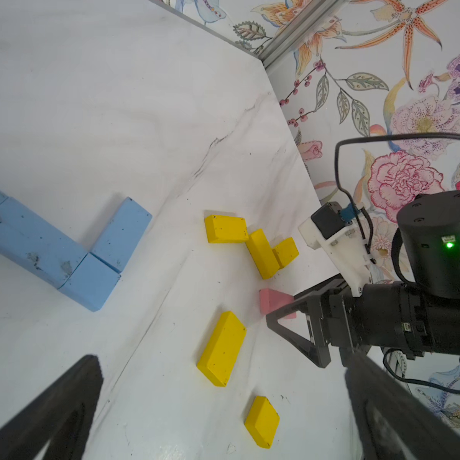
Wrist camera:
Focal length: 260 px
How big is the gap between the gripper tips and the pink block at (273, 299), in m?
0.257 metres
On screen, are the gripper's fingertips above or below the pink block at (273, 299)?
below
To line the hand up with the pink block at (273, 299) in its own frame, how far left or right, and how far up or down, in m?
right 0.063 metres, then down 0.149 metres
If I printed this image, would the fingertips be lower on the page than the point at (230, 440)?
no
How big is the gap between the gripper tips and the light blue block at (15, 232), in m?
0.162 metres
